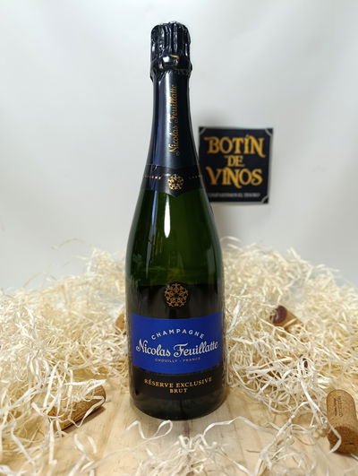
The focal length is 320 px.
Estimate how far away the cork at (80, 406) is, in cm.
25.3
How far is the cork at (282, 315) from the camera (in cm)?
38.9
